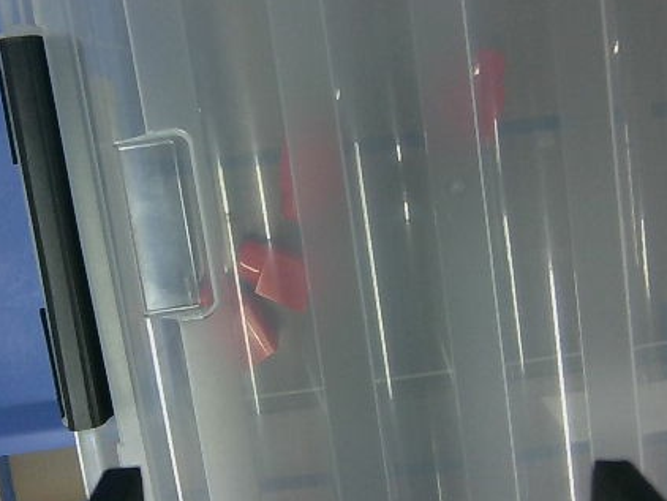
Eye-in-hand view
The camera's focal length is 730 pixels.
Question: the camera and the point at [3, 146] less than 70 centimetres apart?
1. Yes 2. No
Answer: 1

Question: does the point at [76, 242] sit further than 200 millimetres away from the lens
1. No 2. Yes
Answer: 2

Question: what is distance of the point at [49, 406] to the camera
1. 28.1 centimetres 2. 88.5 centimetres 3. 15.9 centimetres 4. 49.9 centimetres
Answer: 4

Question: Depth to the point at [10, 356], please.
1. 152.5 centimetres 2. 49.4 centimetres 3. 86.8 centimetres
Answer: 2

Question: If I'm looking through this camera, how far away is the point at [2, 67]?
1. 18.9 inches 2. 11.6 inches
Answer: 2

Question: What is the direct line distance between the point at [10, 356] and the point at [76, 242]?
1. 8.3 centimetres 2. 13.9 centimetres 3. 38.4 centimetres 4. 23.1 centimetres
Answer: 4

